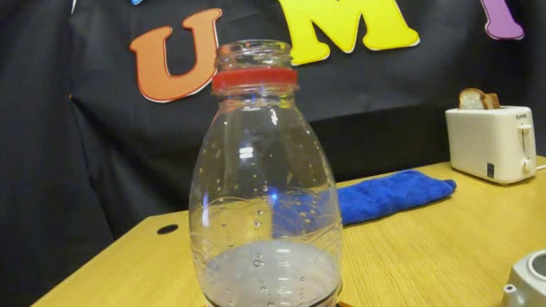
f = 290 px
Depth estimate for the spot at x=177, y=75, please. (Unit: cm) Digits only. 69.6
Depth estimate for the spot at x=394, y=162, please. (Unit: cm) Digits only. 64.9
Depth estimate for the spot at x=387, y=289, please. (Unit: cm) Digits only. 23.8
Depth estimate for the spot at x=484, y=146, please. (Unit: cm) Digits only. 42.9
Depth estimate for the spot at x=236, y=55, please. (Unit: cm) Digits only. 9.8
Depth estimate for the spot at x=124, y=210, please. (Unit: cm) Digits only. 74.5
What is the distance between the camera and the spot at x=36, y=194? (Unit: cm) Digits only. 58.0
